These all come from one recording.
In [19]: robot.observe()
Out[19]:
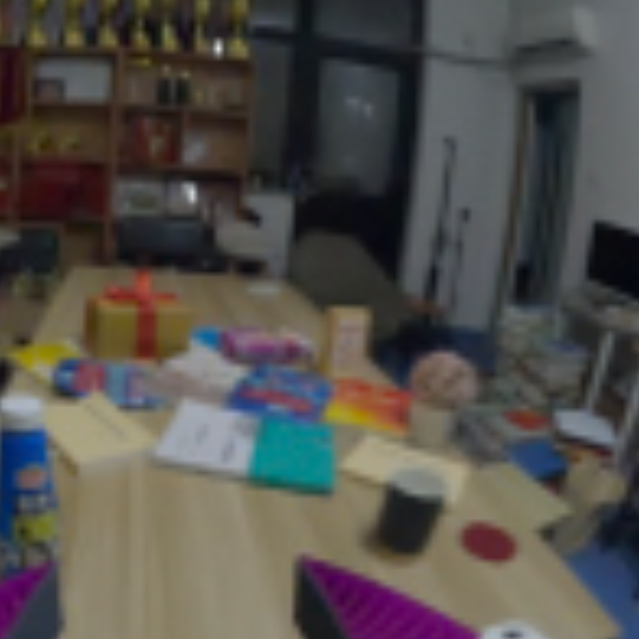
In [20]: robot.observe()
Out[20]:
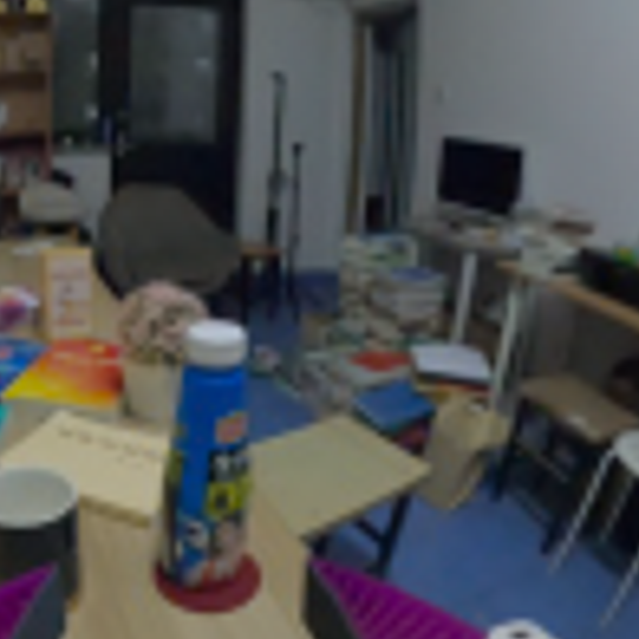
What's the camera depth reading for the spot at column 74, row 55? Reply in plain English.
The depth at the spot at column 74, row 55 is 3.06 meters.
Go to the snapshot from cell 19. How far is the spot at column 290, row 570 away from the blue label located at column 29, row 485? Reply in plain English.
The spot at column 290, row 570 and the blue label located at column 29, row 485 sit about 0.34 meters from each other.
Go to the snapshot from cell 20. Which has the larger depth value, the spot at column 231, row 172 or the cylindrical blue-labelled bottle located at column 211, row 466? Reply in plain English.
Of the two, the spot at column 231, row 172 and the cylindrical blue-labelled bottle located at column 211, row 466, the farther is the spot at column 231, row 172.
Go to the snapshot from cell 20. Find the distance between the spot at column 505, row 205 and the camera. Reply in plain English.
Looking through the camera, the spot at column 505, row 205 is about 2.61 meters away.
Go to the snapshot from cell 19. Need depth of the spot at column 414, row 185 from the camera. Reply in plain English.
The camera is separated from the spot at column 414, row 185 by 4.13 meters.
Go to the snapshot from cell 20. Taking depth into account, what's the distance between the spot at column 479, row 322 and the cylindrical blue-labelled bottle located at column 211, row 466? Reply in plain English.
Measured point to point, the spot at column 479, row 322 and the cylindrical blue-labelled bottle located at column 211, row 466 are 2.58 meters apart.
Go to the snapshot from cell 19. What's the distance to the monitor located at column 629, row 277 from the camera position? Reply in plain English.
The monitor located at column 629, row 277 sits 2.80 meters from the camera.
